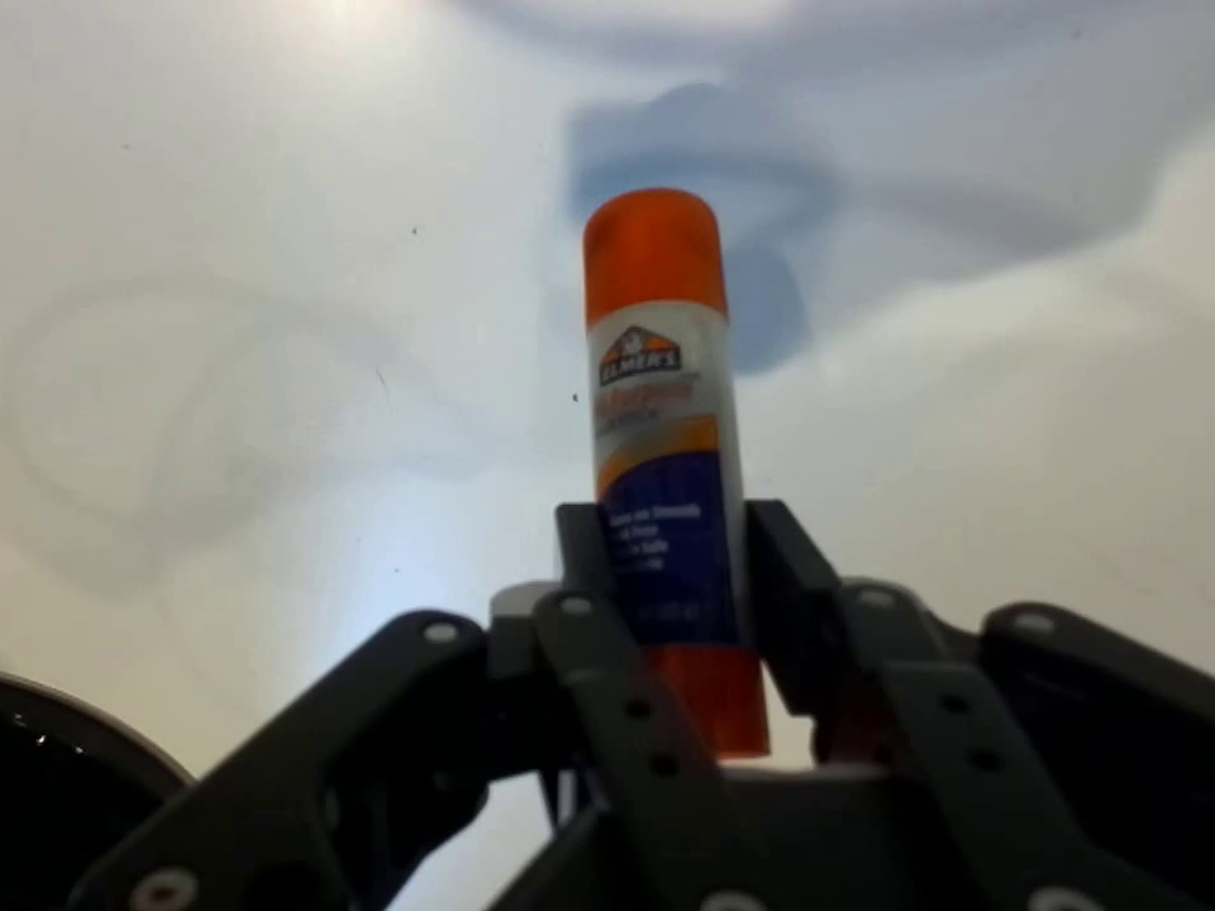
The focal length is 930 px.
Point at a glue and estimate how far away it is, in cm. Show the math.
Position in the image: (662, 418)
Edge pixels: (596, 483), (739, 469)
Size in pixels = sqrt((739 - 596)**2 + (483 - 469)**2) = 144 px
Actual size ~ 2.5 cm
Distance from the camera = focal length * actual size / size in pixels = 930 * 2.5 / 144 = 16.1 cm
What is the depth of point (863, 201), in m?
0.24
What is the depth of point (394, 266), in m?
0.25
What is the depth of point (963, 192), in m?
0.23
